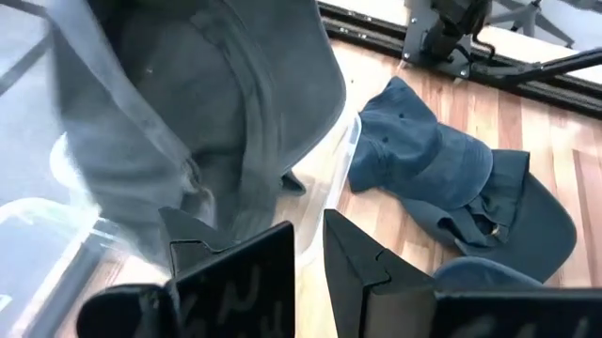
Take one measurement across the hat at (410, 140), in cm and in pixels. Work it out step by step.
Actual size: about 18.9 cm
Edges: (361, 131), (491, 157)
Size in the image = sqrt((491 - 361)^2 + (157 - 131)^2) = 133 px
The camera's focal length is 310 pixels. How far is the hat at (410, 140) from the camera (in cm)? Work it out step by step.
Distance from the camera = focal length * actual size / size in the image = 310 * 18.9 / 133 = 44.1 cm
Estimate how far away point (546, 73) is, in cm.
53.2
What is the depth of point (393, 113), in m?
0.484
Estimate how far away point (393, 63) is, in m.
0.592
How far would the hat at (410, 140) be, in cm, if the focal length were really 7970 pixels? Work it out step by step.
Distance from the camera = focal length * actual size / size in the image = 7970 * 18.9 / 133 = 1132.6 cm
